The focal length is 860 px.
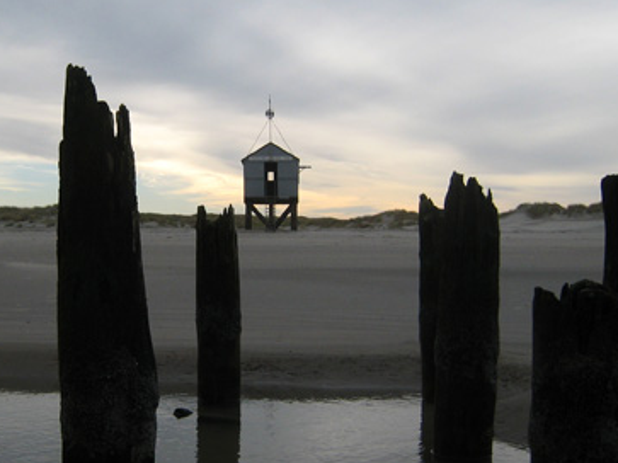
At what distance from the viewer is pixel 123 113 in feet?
20.0

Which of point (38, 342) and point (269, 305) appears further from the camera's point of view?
point (269, 305)

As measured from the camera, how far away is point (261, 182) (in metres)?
49.7

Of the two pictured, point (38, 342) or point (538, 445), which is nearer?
point (538, 445)

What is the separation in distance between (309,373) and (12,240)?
108 feet

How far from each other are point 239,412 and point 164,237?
34866 mm

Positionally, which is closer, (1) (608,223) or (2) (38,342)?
(1) (608,223)

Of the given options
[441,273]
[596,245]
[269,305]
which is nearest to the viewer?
[441,273]

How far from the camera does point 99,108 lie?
5.92 m

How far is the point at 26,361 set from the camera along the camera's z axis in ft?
41.0

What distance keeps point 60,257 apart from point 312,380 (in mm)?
7051

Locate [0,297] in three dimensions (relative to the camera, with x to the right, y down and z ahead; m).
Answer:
(-6.80, 1.46, 18.30)

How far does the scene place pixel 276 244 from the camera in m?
38.7

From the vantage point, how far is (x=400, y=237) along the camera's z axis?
1816 inches

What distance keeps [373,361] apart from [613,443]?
7.20 metres

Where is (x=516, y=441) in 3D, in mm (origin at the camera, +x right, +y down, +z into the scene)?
(2203, 2266, 9653)

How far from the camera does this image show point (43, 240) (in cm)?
4202

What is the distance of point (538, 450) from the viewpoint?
5.97m

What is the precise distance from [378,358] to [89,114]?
318 inches

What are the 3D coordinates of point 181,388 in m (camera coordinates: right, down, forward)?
(-1.79, 2.22, 11.94)

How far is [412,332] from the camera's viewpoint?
596 inches

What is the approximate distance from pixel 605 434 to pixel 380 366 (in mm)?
7090

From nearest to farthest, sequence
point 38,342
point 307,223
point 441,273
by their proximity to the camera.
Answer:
point 441,273
point 38,342
point 307,223
